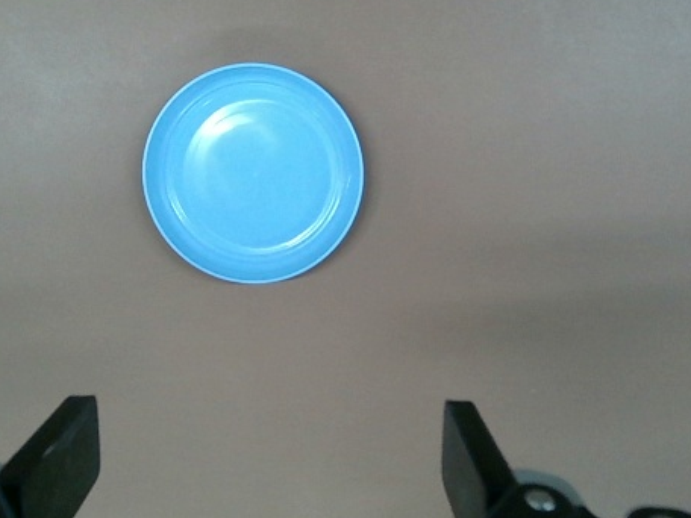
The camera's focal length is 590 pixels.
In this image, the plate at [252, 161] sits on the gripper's left.
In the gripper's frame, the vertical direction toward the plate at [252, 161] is up.
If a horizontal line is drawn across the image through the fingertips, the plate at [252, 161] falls above it.
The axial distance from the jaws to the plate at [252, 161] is 15.3 inches.
